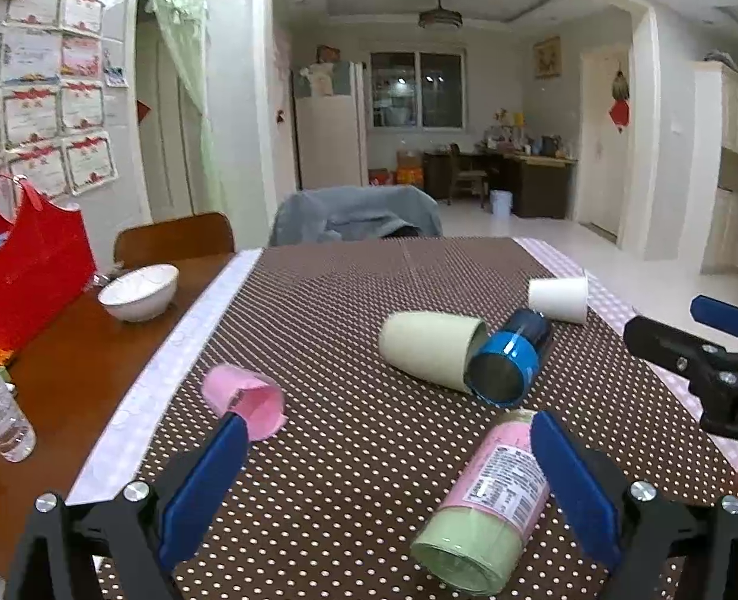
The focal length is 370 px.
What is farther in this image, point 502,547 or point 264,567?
point 264,567

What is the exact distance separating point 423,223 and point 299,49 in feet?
12.84

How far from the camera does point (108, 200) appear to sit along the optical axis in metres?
1.13

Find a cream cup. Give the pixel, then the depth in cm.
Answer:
(432, 350), 36.1 cm

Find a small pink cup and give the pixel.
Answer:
(244,402)

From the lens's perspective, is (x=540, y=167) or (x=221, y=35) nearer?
(x=221, y=35)

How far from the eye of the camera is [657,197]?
7.830ft

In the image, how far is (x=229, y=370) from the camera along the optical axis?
0.34 metres

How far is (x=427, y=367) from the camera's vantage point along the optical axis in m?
0.36

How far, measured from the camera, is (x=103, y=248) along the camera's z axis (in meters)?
1.11

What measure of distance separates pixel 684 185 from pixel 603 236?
1.11 meters

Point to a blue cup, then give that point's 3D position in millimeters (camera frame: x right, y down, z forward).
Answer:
(509, 363), at (134, 61, 327)

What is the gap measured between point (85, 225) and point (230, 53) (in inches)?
66.34

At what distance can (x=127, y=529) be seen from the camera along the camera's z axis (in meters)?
0.05

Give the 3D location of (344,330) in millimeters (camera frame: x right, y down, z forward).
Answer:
(-34, 43, 511)

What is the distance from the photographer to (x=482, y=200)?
4.44m

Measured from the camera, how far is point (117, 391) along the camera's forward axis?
39.6 cm

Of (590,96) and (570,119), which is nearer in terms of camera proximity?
(590,96)

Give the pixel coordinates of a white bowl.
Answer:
(138,291)

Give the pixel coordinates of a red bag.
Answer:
[26, 278]

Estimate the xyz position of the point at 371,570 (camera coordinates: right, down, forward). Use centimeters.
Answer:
(0.0, 19.2, 20.8)

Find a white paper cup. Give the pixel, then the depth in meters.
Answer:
(559, 297), 0.465 meters

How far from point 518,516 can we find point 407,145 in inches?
210.83
